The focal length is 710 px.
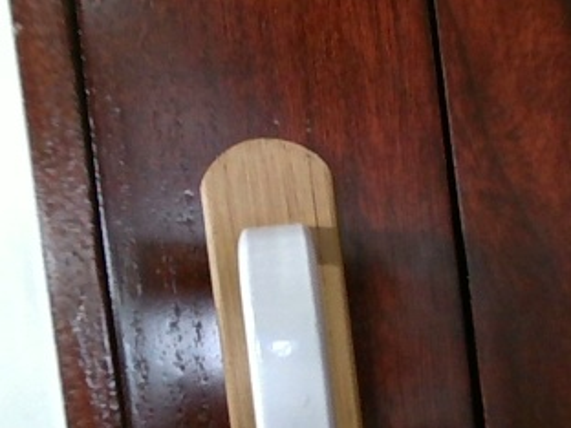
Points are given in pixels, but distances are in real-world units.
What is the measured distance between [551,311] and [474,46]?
0.062 m

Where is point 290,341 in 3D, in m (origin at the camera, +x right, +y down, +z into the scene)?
(0.001, 0.023, 0.128)

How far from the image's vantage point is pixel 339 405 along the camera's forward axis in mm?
146

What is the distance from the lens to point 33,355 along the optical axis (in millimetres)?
163

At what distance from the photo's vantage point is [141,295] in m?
0.161

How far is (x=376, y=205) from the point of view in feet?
0.522

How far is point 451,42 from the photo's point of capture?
16.1 centimetres

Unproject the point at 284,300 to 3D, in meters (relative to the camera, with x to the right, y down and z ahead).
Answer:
(0.000, 0.016, 0.130)

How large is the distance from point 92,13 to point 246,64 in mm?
34

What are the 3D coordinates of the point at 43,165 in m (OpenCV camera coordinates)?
(-0.052, -0.010, 0.163)

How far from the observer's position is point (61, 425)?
162 mm

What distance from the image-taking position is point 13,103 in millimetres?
166

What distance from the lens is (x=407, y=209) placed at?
159 millimetres

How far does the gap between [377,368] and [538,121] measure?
67 mm

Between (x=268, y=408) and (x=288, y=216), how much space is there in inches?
1.76

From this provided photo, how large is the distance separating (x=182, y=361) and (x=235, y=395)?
0.015m

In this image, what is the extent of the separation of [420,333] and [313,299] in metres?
0.038

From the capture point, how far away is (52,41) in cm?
16.4
